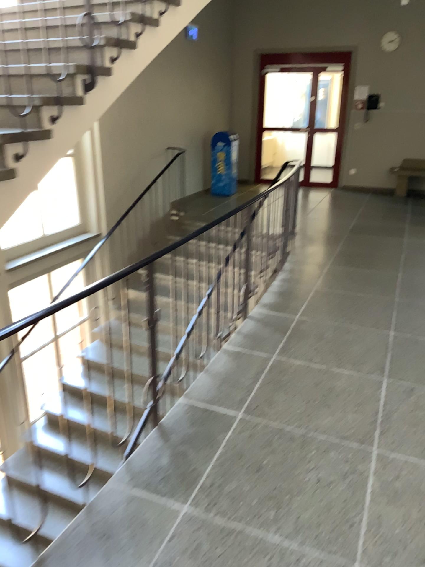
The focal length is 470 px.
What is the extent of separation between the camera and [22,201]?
7.79 feet

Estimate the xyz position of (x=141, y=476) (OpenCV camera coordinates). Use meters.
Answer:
(-0.32, 0.90, 2.14)

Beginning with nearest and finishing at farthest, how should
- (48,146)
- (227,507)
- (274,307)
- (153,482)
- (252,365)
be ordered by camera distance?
(227,507)
(153,482)
(48,146)
(252,365)
(274,307)

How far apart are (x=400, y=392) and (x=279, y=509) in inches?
44.7

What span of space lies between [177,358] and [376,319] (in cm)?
187

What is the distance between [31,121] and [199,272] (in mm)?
1226

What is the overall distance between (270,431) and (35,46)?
2455 mm

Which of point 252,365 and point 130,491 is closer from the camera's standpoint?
point 130,491

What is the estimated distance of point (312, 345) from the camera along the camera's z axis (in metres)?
3.33

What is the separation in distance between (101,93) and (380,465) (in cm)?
254

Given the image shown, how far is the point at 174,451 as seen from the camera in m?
2.31

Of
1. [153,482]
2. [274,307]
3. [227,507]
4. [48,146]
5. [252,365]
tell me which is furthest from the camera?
[274,307]

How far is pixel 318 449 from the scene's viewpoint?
2309 mm

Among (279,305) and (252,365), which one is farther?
(279,305)

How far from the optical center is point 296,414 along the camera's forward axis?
8.46ft

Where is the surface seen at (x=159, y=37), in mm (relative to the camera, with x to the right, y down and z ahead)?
(-362, -1658, 3281)

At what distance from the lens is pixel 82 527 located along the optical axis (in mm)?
1879

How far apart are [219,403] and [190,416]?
190mm

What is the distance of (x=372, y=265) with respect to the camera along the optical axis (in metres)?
4.93

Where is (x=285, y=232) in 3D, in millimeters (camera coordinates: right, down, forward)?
(771, -466, 4945)

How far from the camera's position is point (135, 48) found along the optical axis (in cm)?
319

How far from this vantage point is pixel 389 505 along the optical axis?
199cm
